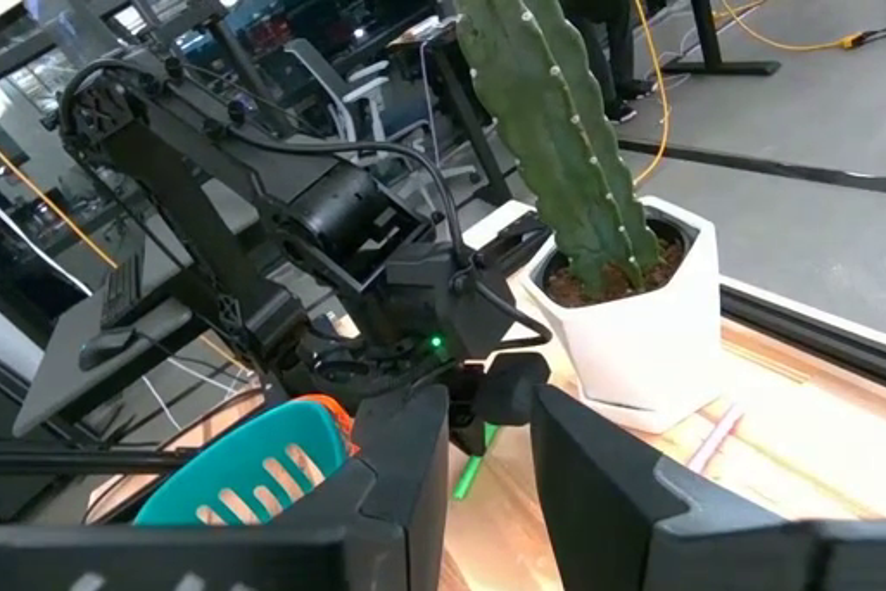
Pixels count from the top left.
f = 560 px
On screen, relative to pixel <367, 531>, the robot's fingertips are higher.
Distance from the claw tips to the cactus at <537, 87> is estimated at 26 centimeters.
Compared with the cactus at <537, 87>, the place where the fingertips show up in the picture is lower.
